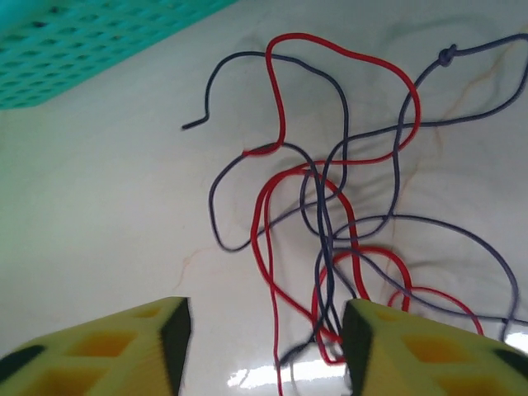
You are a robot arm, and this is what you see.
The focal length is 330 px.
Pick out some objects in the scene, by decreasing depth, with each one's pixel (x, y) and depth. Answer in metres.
- red cord: [479, 329], 0.135 m
- dark blue cord: [445, 57], 0.128 m
- teal plastic basket: [48, 48], 0.119 m

